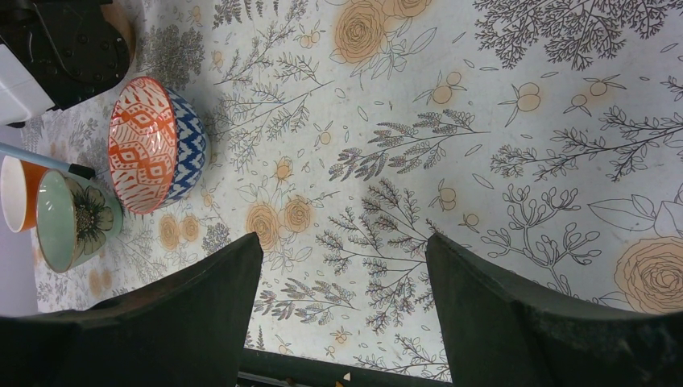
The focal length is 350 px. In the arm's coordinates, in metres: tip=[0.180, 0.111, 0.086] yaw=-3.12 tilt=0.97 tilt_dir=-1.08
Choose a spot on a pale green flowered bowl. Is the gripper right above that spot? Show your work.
Pale green flowered bowl: pixel (79, 222)
Spot straight below the gripper: (419, 220)
Offset right in the picture ≈ -0.356 m
Offset up in the picture ≈ -0.016 m
Picture right, in the arm's axes = (cos(yaw), sin(yaw)) = (cos(-3.12), sin(-3.12)) = (-1.000, -0.022)
Picture up, in the arm's axes = (-sin(yaw), cos(yaw)) = (0.022, -1.000)
Move = offset right · picture right + offset up · picture up = -0.356 · (-1.000, -0.022) + (-0.016) · (0.022, -1.000) = (0.356, 0.024) m
Target = tip + move = (0.180, 0.111) + (0.356, 0.024) = (0.536, 0.135) m
Length of the move = √(0.356² + 0.024²) = 0.357 m
Lined up (within 0.02 m)? 0.357 ≥ 0.02, so no
